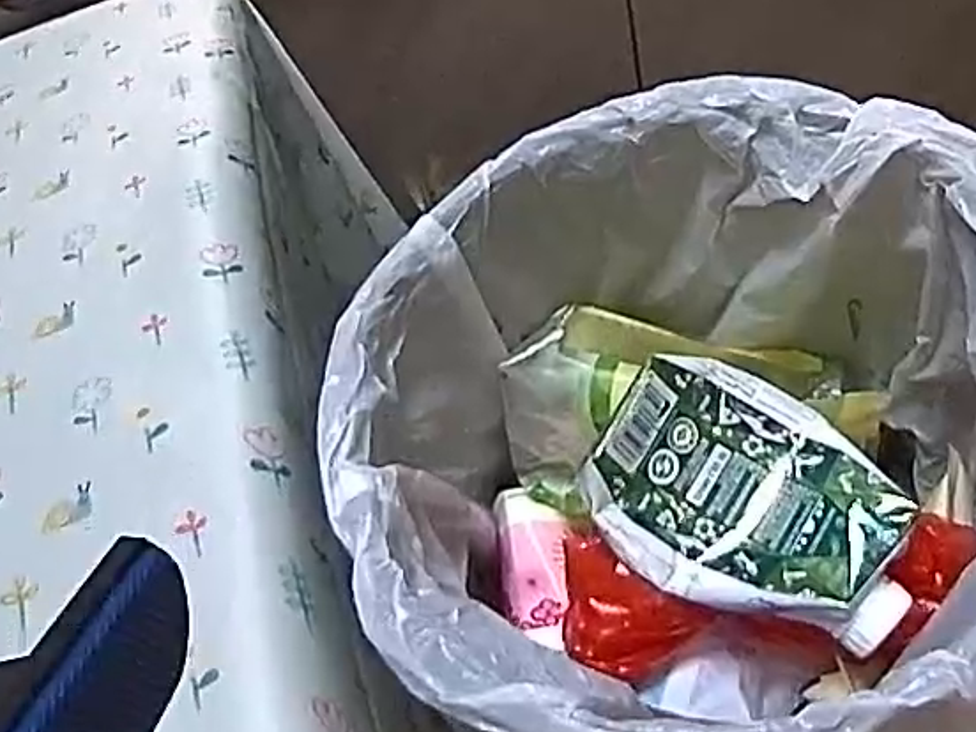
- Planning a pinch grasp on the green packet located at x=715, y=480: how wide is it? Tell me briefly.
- Around 0.079 meters, I'd say.
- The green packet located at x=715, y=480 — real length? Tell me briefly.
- close to 0.118 meters
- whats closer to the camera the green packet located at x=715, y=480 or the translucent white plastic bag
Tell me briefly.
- That would be the green packet.
